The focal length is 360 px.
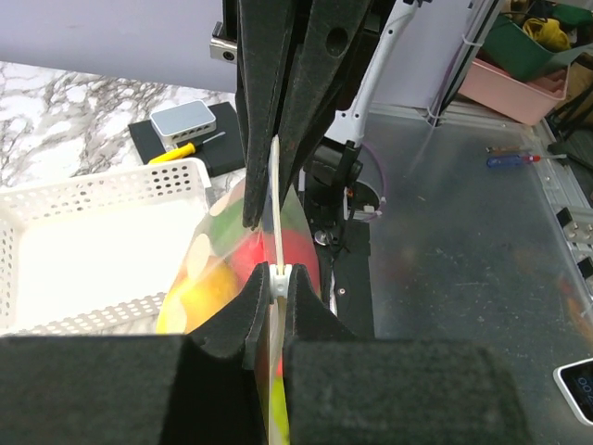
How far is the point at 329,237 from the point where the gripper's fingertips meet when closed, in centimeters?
45.5

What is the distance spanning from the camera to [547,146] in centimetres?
82.8

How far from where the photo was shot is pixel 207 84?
0.82 metres

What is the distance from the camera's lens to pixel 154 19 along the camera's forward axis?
0.71 m

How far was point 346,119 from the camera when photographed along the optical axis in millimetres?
495

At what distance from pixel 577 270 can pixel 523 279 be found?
11.8 cm

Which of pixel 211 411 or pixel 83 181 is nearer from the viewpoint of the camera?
pixel 211 411

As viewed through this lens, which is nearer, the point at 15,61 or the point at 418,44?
the point at 418,44

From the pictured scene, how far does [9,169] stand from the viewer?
605 mm

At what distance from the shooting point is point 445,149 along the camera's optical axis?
775 millimetres

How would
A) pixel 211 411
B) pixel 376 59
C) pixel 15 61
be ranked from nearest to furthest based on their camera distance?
pixel 211 411 → pixel 376 59 → pixel 15 61

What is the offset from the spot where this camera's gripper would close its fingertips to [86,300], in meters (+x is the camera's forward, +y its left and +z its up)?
(0.347, 0.287, -0.083)

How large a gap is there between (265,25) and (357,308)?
0.47m

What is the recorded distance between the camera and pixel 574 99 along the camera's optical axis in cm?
176.7

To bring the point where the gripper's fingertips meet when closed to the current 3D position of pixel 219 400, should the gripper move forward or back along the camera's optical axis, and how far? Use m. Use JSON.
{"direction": "back", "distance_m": 0.100}

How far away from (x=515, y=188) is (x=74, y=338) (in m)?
0.84

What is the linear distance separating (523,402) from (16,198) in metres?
0.75

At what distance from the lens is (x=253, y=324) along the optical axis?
8.5cm

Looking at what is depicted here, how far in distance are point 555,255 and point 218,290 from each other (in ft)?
2.28

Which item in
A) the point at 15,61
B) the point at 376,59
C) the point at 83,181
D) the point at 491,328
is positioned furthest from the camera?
the point at 15,61

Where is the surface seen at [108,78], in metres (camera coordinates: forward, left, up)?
(0.770, 0.409, 0.318)

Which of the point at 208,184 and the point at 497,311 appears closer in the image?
the point at 208,184

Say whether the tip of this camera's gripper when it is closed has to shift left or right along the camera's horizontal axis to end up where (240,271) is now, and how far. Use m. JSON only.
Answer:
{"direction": "left", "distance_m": 0.020}

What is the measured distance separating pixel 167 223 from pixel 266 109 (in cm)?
48.7

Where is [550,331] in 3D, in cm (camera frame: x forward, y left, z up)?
(56.2, -39.4, -16.3)

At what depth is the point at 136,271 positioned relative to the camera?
0.53m

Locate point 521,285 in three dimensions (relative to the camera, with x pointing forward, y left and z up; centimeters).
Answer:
(60.3, -37.2, -9.7)
